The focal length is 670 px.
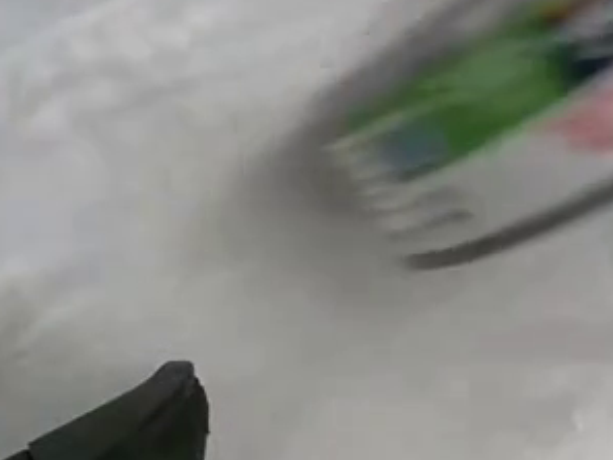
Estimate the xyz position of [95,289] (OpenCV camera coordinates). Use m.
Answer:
(-0.037, 0.011, 0.124)

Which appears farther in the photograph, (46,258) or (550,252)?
(550,252)

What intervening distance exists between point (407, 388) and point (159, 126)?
0.260 ft

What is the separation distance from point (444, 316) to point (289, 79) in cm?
6.7

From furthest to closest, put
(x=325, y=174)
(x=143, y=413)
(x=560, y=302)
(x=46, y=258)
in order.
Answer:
1. (x=560, y=302)
2. (x=325, y=174)
3. (x=46, y=258)
4. (x=143, y=413)

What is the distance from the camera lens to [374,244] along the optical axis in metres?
0.154

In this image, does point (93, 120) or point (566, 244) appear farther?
point (566, 244)

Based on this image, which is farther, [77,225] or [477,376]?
[477,376]

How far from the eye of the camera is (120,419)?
84 mm

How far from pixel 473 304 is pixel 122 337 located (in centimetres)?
8.6

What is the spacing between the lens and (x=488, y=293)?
6.66 inches

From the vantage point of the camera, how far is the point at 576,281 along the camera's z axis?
18.7cm

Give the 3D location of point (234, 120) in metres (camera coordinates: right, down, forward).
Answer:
(-0.014, -0.022, 0.142)

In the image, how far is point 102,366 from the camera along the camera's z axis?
12.2cm

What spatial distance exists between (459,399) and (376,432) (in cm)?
2.5

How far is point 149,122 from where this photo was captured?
0.437 ft

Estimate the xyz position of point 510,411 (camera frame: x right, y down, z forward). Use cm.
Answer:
(5.4, 4.8, 16.8)

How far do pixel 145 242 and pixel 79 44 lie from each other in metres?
0.038

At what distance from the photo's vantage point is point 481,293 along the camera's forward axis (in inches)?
6.63

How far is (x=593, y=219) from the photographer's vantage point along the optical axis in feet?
0.638

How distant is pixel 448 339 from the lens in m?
0.161

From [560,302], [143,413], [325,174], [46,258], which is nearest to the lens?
[143,413]
